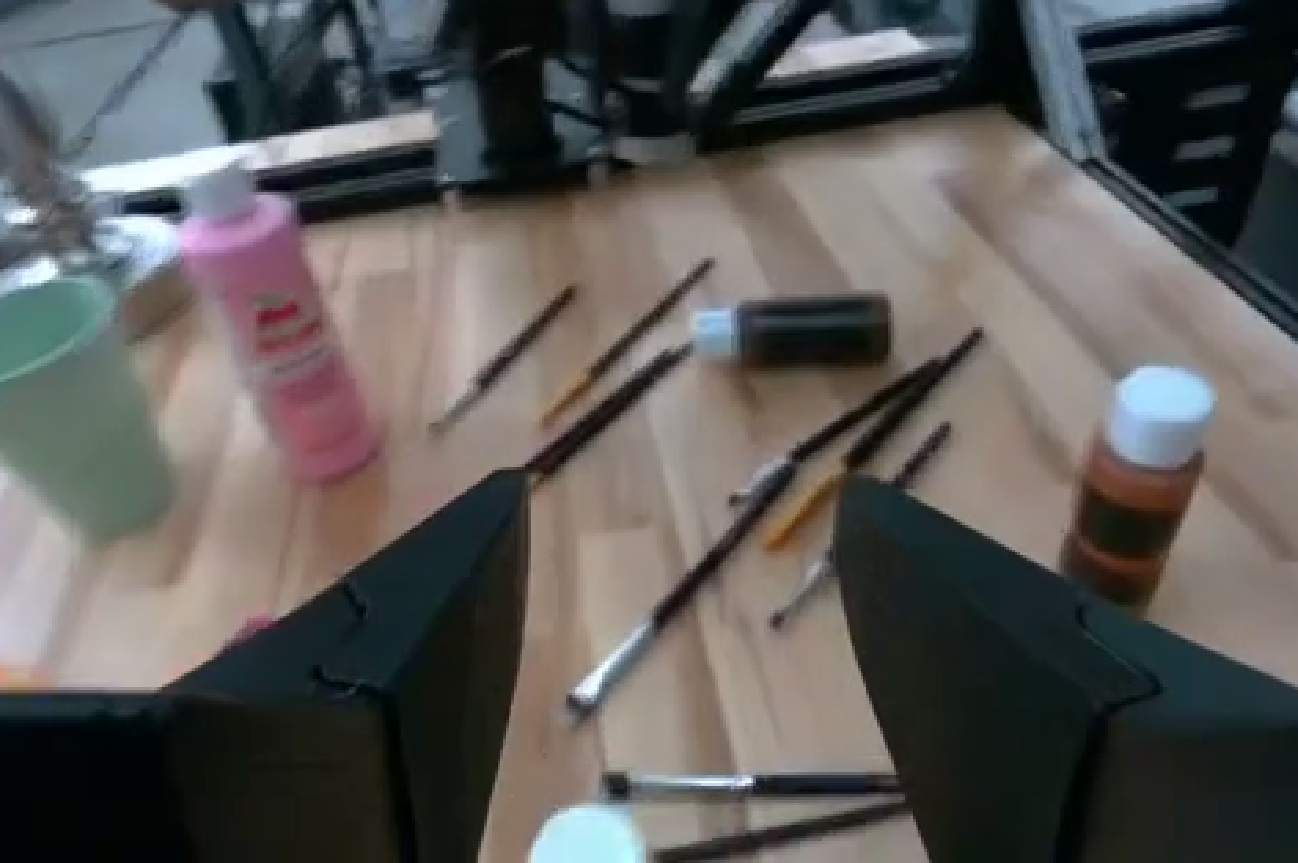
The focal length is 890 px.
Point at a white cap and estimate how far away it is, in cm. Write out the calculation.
Pixel: (1161, 410)
Edges: (1143, 467), (1175, 370)
Apparent size = √((1175 − 1143)² + (467 − 370)²) = 102 px
Physical size ≈ 3.2 cm
Depth = focal length × physical size ÷ apparent size = 890 × 3.2 ÷ 102 = 27.9 cm
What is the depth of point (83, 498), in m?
0.415
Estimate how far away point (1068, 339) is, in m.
0.455
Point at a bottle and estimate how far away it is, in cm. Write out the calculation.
Pixel: (246, 259)
Edges: (231, 340), (321, 306)
Apparent size = √((321 − 231)² + (340 − 306)²) = 96 px
Physical size ≈ 4.1 cm
Depth = focal length × physical size ÷ apparent size = 890 × 4.1 ÷ 96 = 38.0 cm
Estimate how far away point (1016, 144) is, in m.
0.626
